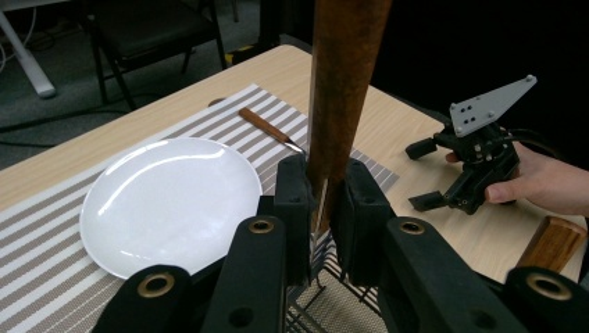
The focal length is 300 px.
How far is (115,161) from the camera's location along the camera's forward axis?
37.8 centimetres

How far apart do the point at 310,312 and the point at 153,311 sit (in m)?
0.28

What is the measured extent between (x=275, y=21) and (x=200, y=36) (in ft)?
1.91

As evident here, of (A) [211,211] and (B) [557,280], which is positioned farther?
(A) [211,211]

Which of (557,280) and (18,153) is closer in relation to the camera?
(557,280)

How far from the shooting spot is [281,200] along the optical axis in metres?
0.08

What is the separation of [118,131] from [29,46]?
5.972 feet

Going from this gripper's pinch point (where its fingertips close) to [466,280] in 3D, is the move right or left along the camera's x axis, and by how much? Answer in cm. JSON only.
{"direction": "right", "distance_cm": 2.2}

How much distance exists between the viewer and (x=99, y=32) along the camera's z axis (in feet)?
3.10

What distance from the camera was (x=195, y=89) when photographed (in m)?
0.52

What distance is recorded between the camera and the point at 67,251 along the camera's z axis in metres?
0.32

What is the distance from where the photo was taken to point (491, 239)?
0.37 meters

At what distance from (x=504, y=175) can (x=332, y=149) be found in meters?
0.35

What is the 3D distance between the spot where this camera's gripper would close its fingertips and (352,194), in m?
0.03

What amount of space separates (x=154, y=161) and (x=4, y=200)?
0.552 feet

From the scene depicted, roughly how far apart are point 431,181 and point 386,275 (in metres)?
0.39

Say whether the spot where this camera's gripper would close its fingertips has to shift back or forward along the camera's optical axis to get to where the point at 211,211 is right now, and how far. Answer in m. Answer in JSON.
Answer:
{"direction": "forward", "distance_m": 0.245}

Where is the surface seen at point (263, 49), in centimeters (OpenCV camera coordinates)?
(-16.9, -63.4, 162.2)

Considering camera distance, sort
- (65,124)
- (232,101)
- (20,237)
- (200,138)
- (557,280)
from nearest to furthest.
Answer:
(557,280)
(20,237)
(200,138)
(232,101)
(65,124)

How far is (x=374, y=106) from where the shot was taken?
0.54 m

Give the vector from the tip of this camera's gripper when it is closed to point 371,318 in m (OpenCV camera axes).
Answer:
(0.067, 0.144, 0.186)

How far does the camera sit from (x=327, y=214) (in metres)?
0.10

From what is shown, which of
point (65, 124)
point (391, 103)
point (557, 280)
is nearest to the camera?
point (557, 280)

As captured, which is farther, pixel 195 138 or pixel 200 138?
pixel 200 138

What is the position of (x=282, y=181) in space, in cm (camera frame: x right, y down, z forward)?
(-0.3, 0.4, 8.8)

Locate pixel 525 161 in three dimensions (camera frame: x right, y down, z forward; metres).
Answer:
(0.271, -0.006, 0.351)

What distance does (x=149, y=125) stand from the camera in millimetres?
455
